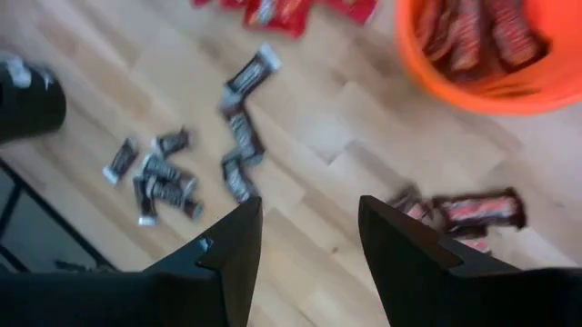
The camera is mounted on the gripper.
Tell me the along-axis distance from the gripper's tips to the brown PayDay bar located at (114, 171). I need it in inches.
11.7 in
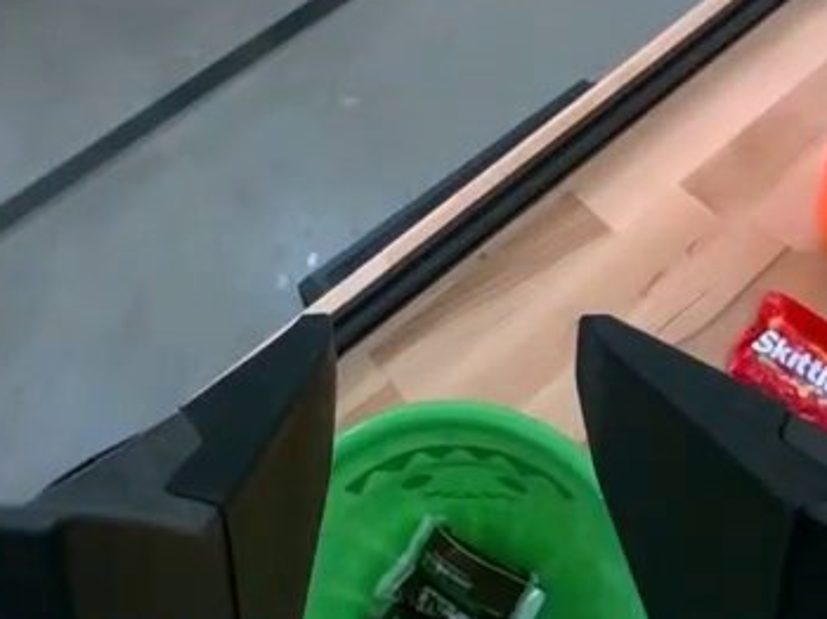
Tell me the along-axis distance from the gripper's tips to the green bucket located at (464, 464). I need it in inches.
7.7 in
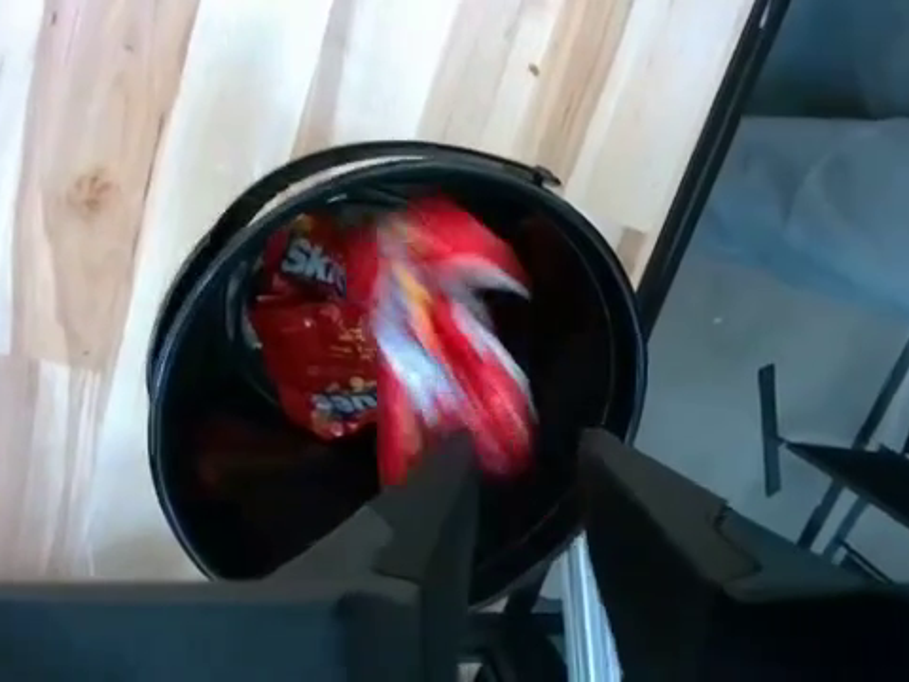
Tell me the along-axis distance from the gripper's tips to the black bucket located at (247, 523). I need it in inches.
2.3 in
